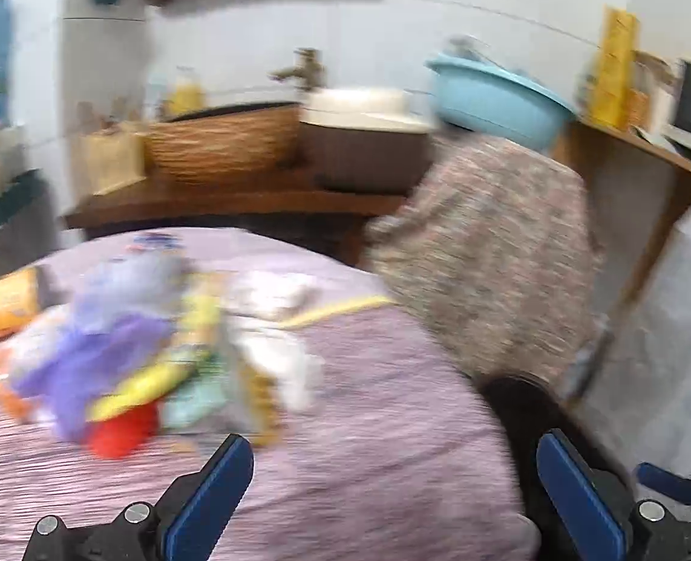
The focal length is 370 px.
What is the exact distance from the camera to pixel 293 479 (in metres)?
0.207

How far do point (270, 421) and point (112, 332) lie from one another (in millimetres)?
121

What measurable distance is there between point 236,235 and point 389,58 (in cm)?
75.1

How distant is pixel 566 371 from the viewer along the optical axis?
0.807 metres

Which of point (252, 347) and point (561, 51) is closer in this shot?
point (252, 347)

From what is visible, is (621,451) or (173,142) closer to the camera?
(621,451)

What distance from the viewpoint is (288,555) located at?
0.163m

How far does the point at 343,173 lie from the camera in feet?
2.071

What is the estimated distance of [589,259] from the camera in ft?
2.291

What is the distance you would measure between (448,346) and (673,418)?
0.515m

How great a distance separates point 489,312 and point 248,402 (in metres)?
0.645

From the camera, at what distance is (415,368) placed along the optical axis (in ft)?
0.967

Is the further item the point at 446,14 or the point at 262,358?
the point at 446,14

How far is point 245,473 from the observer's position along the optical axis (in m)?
0.101

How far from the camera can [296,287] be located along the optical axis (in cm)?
34.6

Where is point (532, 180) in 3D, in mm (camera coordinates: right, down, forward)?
(340, -198, 617)

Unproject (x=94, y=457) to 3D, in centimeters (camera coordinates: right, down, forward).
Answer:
(-19.1, 11.9, 20.4)

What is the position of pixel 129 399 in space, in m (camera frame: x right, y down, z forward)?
(-0.127, 0.062, 0.181)

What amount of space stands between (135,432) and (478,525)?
0.763ft

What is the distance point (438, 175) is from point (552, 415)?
17.68 inches

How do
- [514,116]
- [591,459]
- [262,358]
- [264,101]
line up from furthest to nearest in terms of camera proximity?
[264,101] > [514,116] > [591,459] > [262,358]

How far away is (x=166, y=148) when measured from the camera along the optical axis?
664 millimetres

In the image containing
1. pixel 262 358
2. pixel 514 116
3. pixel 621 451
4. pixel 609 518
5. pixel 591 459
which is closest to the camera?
pixel 609 518
